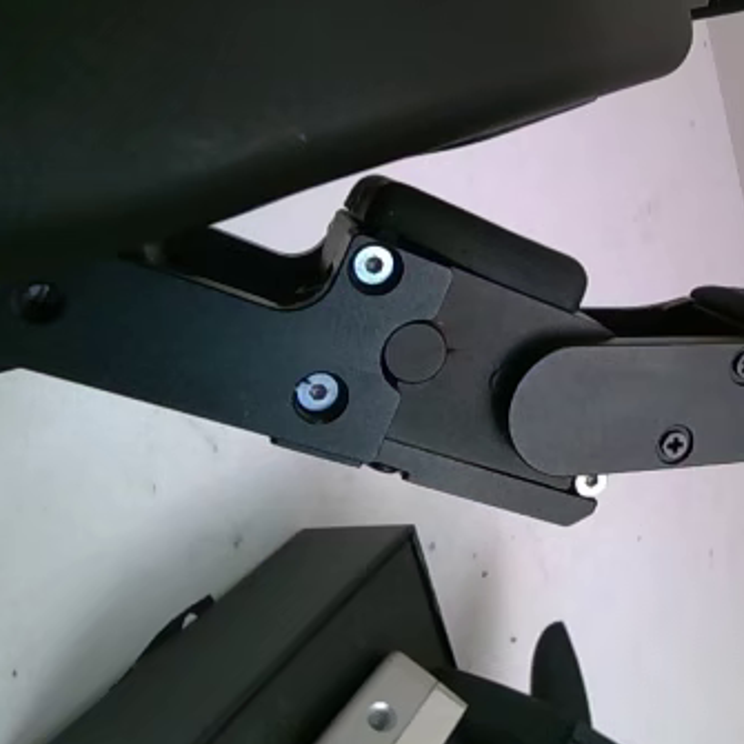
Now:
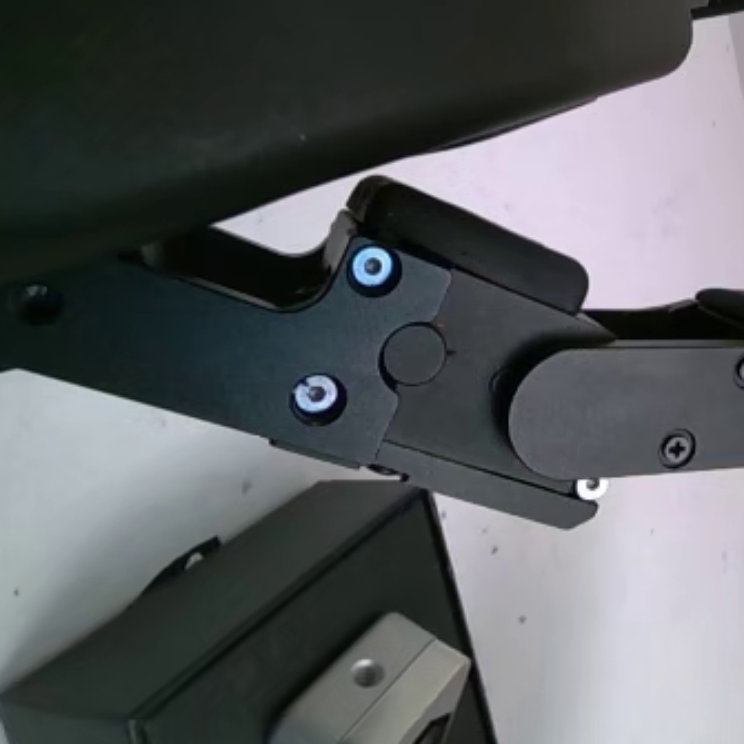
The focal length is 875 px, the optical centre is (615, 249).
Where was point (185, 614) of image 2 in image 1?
[183, 680]
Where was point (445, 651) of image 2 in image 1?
[447, 696]
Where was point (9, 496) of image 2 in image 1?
[5, 575]
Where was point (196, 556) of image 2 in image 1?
[190, 616]
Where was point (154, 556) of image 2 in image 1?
[149, 620]
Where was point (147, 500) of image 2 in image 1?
[142, 564]
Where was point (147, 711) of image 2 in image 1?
out of view
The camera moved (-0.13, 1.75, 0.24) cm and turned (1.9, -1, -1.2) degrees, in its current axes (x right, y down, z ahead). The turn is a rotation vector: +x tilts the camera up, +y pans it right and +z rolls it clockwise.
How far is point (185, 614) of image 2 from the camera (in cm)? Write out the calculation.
Same point in image 1: (183, 680)
Lens distortion: small
With the camera's turn undone = (183, 680) rotated by (-1.9, 1, 1.2) degrees = (185, 704)
Shift in y = 704 - 614 = 90 px
Pixels from centre = 704 - 249 = 455 px
Depth = (focal length * move down - pixels from centre * move ahead) / shift = (875 * 1.75 - 455 * 0.24) / 90 = (1531.25 - 109.2) / 90 = 1422.05 / 90 = 15.8 cm
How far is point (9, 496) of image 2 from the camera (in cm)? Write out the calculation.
Same point in image 1: (5, 575)
Lens distortion: too large to triangulate
Depth by eye ~ 14.9 cm
